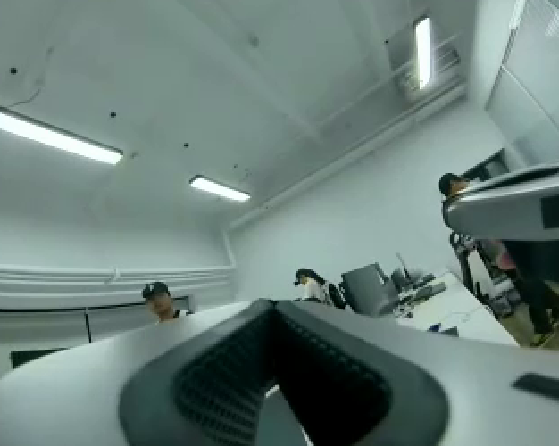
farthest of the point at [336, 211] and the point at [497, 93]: The point at [336, 211].
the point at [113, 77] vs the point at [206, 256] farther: The point at [206, 256].
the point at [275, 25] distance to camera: 2.27 m.
